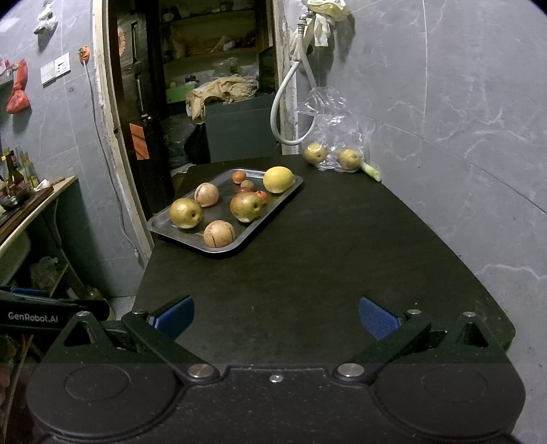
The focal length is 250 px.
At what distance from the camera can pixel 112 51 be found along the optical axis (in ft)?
2.274

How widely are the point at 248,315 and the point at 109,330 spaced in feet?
0.711

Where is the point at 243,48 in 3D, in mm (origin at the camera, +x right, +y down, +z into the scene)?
(-277, -1572, 1717)

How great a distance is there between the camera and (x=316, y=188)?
552 millimetres

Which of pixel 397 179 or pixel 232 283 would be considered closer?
pixel 232 283

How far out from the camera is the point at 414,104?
380 millimetres

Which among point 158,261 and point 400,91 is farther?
point 400,91

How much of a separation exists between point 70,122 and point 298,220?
1.060 meters

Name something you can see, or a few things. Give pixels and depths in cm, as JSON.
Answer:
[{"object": "dark table", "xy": [325, 266], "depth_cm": 34.1}]

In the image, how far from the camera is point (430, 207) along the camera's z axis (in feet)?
1.305

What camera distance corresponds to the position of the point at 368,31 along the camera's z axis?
43.6 cm

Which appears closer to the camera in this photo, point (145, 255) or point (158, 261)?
point (158, 261)

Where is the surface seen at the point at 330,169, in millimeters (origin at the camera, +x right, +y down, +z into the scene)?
(139, -171, 641)

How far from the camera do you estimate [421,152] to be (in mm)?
397

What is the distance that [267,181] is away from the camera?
508 millimetres

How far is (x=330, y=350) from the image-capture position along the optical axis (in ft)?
0.772

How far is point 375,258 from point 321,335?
0.154m

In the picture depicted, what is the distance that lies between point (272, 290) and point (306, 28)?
31.17 inches
